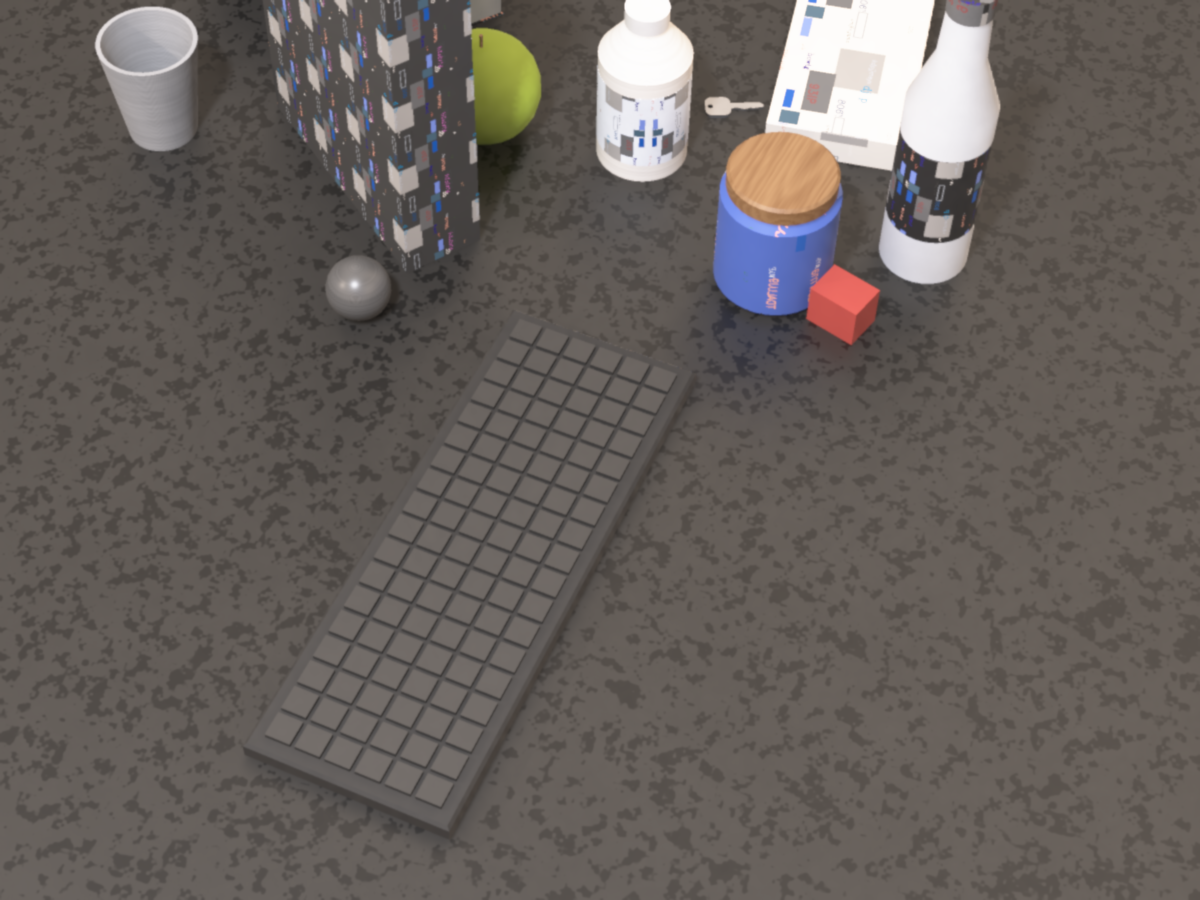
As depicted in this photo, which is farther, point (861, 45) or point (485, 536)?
point (861, 45)

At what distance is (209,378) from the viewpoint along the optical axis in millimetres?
1410

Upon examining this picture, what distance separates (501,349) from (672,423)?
121mm

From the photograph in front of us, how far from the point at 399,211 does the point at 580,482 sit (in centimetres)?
22.6

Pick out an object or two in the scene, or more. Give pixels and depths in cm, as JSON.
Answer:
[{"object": "cup", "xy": [155, 95], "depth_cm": 148.1}, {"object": "key", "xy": [725, 107], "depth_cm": 156.3}]

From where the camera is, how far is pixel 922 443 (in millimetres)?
1387

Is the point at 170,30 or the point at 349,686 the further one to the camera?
the point at 170,30

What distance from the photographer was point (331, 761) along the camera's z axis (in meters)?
1.223

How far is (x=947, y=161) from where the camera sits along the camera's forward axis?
4.515ft

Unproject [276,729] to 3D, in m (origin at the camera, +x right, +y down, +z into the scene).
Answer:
(-0.183, 0.158, 1.235)

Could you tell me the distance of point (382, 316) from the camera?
56.84 inches

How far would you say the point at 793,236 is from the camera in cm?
138.2

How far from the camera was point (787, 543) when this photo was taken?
4.391 ft

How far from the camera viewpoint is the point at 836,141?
59.86 inches

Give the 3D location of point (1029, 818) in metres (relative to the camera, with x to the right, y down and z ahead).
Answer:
(0.241, 0.207, 1.227)

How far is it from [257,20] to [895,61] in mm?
469

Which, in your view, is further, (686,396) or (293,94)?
(293,94)

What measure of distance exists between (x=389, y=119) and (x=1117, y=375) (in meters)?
0.498
